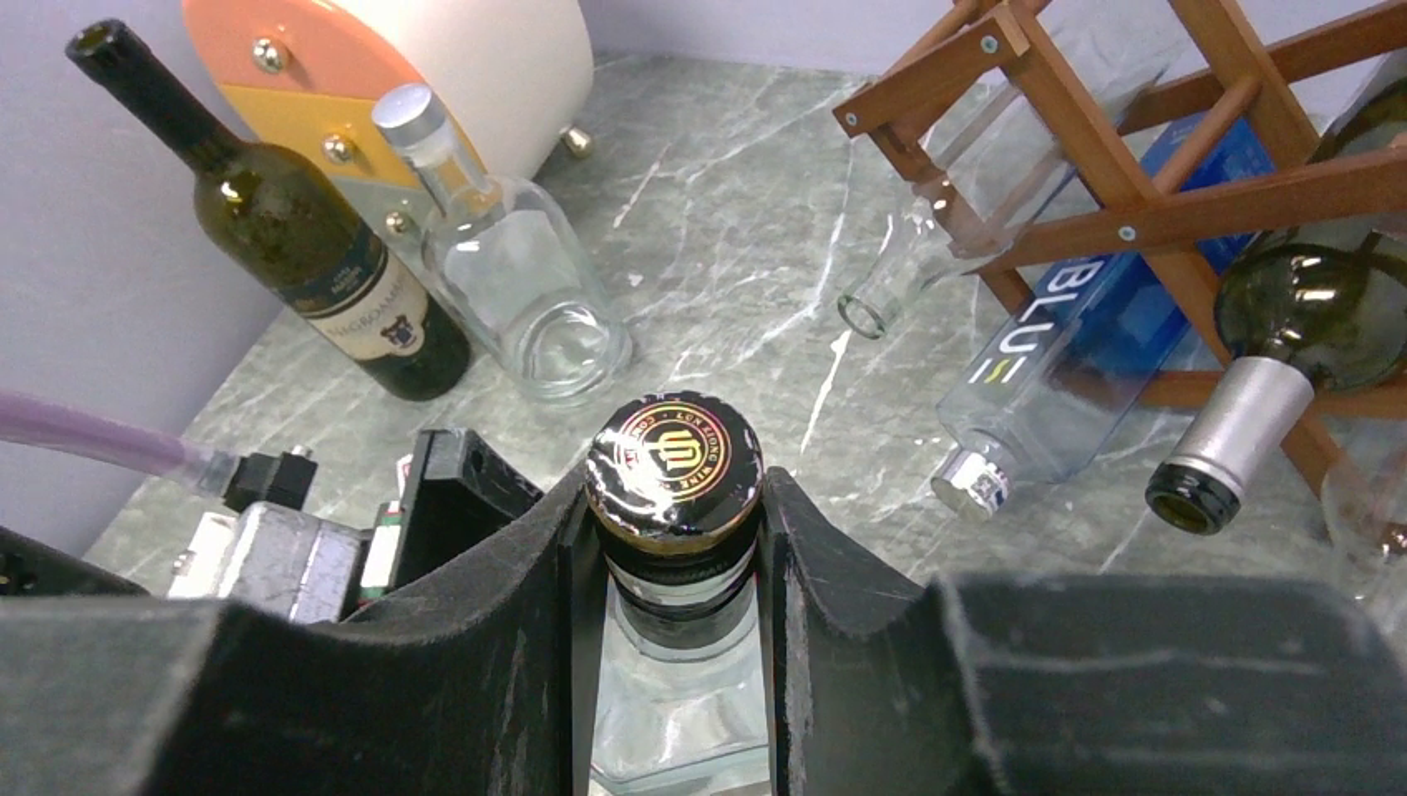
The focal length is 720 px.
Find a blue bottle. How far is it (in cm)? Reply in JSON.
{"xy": [1042, 397], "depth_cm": 34.5}
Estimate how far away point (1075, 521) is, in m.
0.412
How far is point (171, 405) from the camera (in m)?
0.610
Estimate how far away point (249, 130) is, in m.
0.614
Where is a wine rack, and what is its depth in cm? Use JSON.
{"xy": [989, 37], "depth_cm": 29.8}
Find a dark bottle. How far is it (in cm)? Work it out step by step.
Pixel: (276, 216)
Endpoints: (227, 254), (307, 161)
Apparent size = √((307 - 227)² + (254 - 161)²) = 123 px
Real size ≈ 7.1 cm
Distance = focal length × real size / apparent size = 720 × 7.1 / 123 = 41.6 cm
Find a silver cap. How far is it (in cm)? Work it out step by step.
Pixel: (969, 481)
Endpoints: (942, 462), (999, 507)
Apparent size = √((999 - 942)² + (507 - 462)²) = 73 px
Real size ≈ 3.4 cm
Distance = focal length × real size / apparent size = 720 × 3.4 / 73 = 33.5 cm
